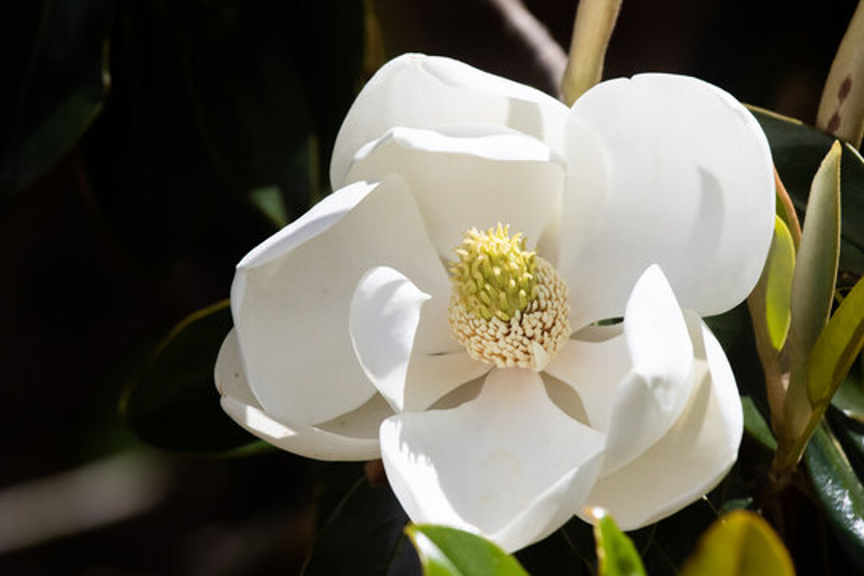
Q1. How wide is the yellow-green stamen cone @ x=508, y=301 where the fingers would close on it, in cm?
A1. I'd put it at 4.2 cm.

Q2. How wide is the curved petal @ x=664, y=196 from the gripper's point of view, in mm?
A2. Just about 80 mm.

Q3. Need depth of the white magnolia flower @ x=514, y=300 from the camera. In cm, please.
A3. 64.0 cm, roughly.

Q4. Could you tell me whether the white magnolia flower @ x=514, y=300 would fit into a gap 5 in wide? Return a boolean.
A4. False

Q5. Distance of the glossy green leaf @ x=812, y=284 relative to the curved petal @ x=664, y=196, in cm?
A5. Just about 6.0 cm.

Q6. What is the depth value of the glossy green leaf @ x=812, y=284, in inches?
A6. 22.6 in or so.

